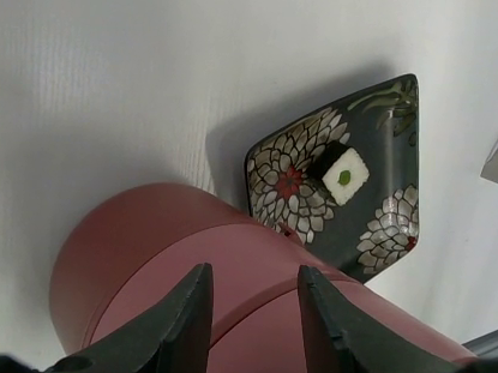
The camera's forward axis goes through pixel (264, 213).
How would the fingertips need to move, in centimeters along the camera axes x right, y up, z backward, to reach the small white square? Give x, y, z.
[7.1, 5.0, -24.1]
